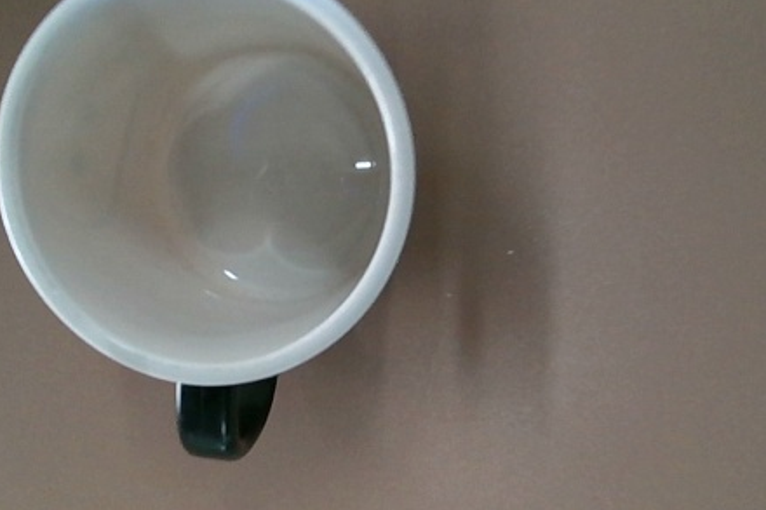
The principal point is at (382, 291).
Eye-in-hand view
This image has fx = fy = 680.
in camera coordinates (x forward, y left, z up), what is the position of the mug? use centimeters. [23.2, 6.0, 4.0]
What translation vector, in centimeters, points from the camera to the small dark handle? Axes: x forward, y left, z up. [18.0, 4.3, -3.4]
